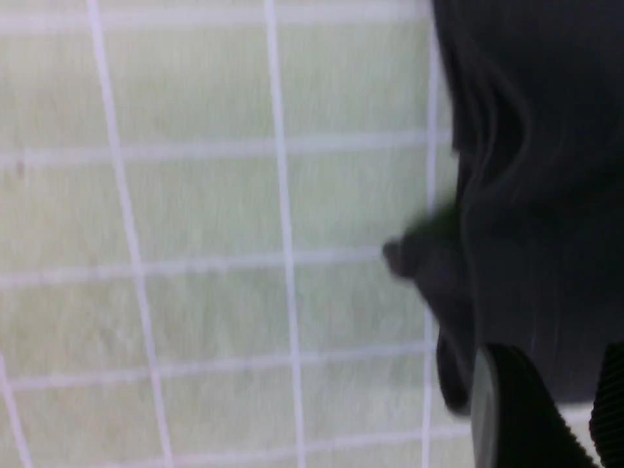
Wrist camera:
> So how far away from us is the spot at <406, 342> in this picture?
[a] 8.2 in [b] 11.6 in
a
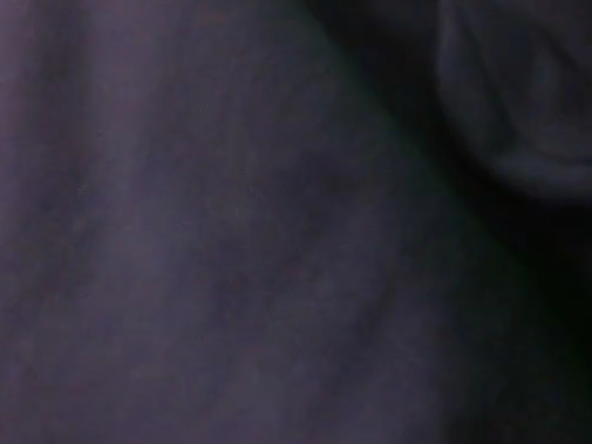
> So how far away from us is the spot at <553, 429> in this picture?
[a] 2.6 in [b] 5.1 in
b
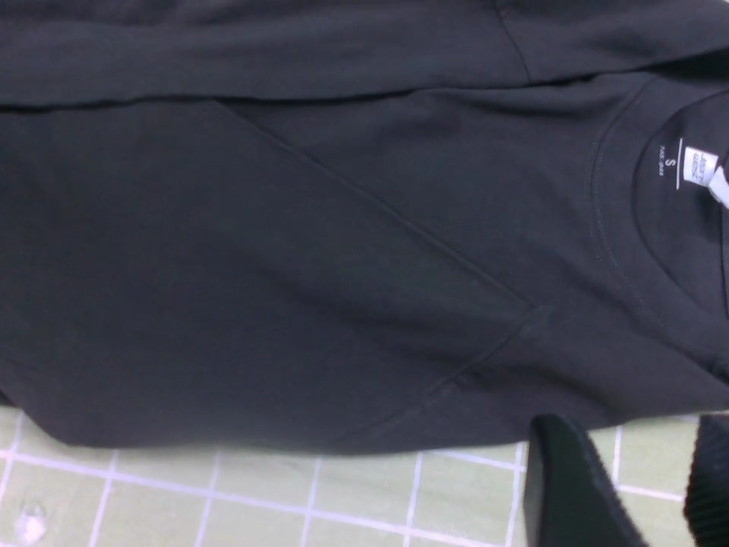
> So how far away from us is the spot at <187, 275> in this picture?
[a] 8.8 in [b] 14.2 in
b
